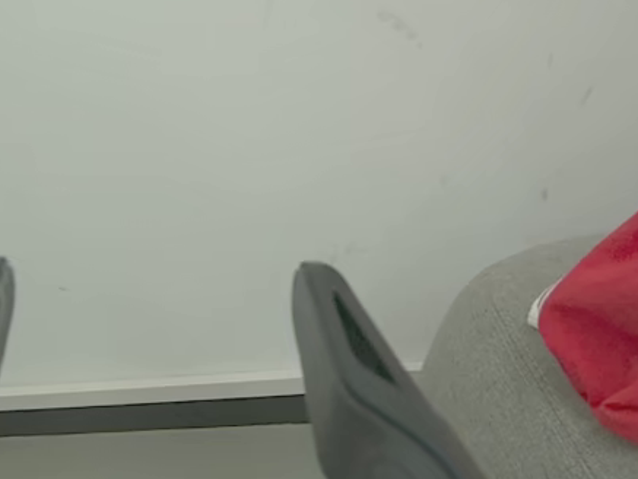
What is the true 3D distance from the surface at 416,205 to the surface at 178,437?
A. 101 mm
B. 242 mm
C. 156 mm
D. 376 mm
D. 376 mm
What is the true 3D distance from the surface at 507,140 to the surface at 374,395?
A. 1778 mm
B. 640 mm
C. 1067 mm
B. 640 mm
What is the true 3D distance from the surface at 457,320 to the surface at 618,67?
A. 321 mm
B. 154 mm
A. 321 mm
